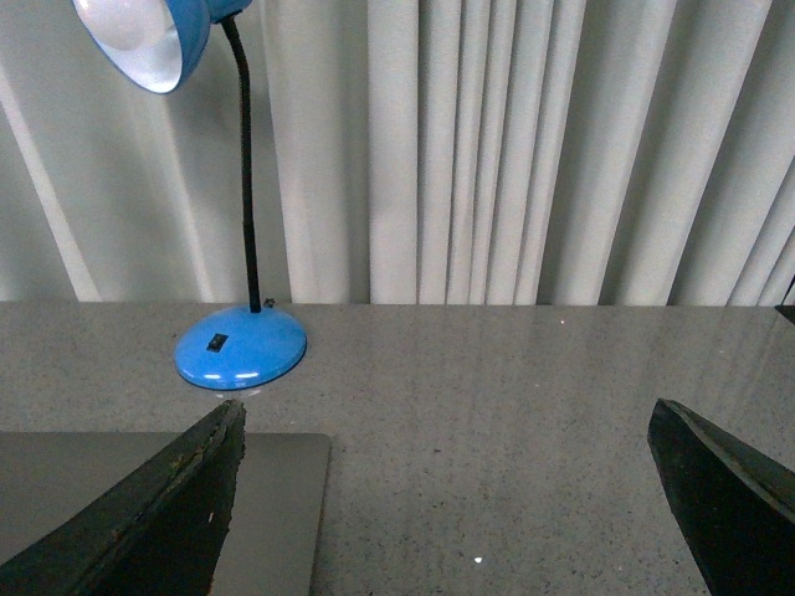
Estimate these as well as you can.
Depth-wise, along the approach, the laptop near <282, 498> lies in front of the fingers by 17.3 cm.
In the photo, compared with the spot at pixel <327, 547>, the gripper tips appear higher.
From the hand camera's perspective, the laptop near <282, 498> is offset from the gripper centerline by 24.5 cm down.
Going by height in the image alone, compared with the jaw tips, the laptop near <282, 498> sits lower.
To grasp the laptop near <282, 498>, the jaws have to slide left.
